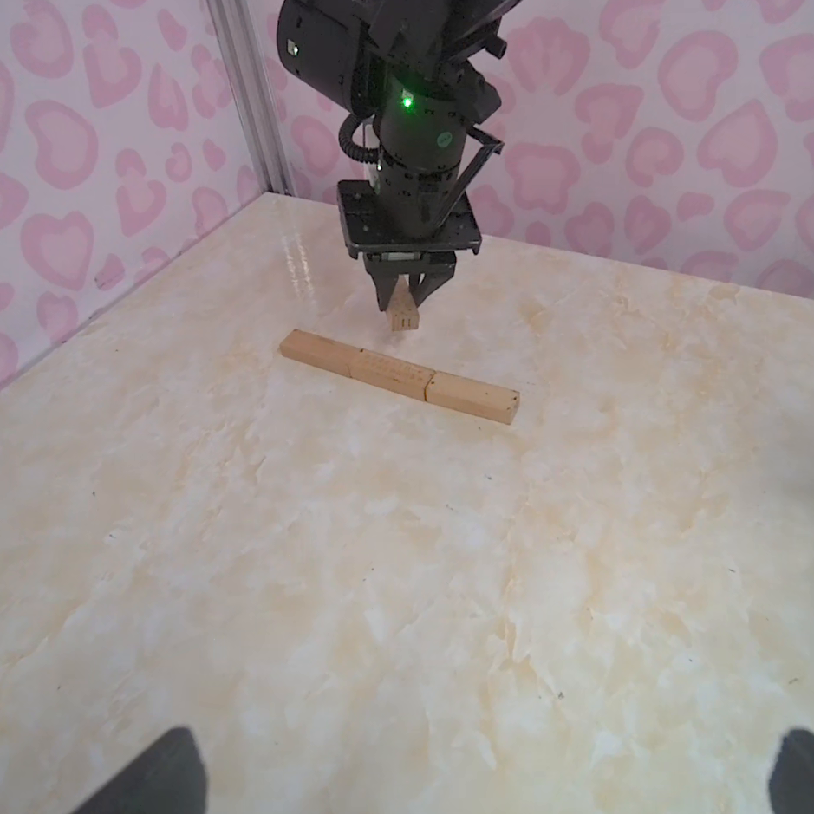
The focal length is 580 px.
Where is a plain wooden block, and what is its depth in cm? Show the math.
Location: (455, 393)
Endpoints: (427, 385), (517, 408)
Size in pixels = sqrt((517 - 427)^2 + (408 - 385)^2) = 93 px
Real size: about 7.8 cm
Distance = focal length * real size / size in pixels = 580 * 7.8 / 93 = 48.6 cm
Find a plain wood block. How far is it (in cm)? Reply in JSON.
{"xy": [380, 371], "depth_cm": 50.4}
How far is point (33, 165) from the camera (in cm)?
53.8
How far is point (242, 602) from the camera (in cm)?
37.9
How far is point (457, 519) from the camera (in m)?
0.42
